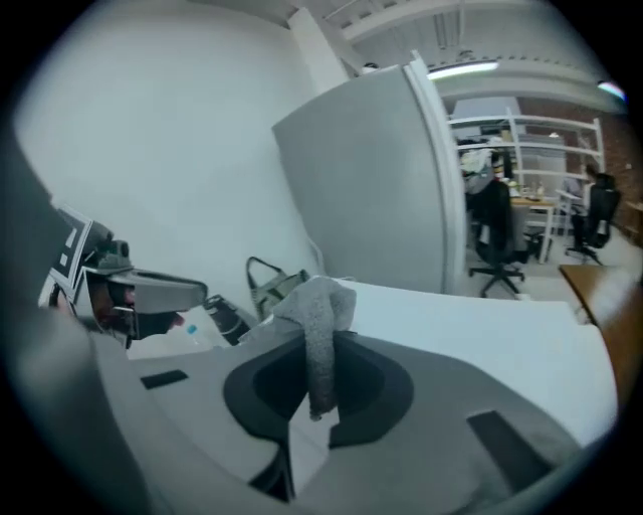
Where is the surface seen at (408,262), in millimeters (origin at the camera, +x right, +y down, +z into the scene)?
(297, 21, 486)

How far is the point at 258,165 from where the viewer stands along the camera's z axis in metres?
0.558

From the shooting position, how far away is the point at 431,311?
174 mm

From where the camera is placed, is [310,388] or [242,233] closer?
[310,388]

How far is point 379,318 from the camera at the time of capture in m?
0.201

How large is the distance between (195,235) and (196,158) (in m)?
0.273

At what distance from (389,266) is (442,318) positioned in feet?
1.269

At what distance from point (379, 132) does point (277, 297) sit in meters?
0.578

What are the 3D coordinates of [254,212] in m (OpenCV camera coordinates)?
(-0.272, -0.173, 0.562)

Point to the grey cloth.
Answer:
[322,302]

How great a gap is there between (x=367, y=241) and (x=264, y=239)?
405mm

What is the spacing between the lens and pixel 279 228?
0.649m

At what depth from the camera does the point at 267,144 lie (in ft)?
1.890

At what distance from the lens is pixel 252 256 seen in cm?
55.6

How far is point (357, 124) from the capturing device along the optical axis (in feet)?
1.166

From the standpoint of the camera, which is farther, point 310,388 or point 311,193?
point 311,193

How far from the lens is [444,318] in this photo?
157 mm

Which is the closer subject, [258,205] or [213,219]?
[213,219]
